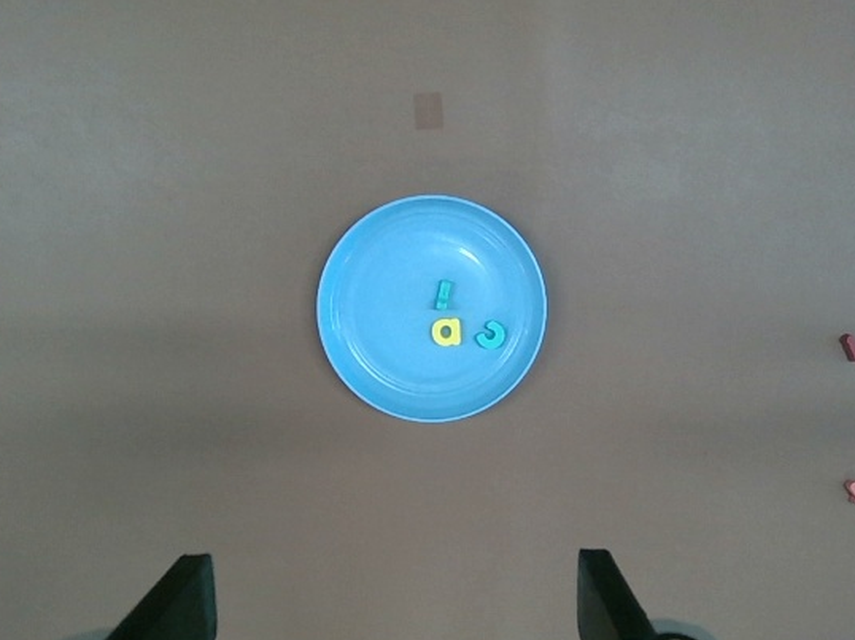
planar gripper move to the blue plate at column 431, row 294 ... 0 cm to the right, 6 cm up.
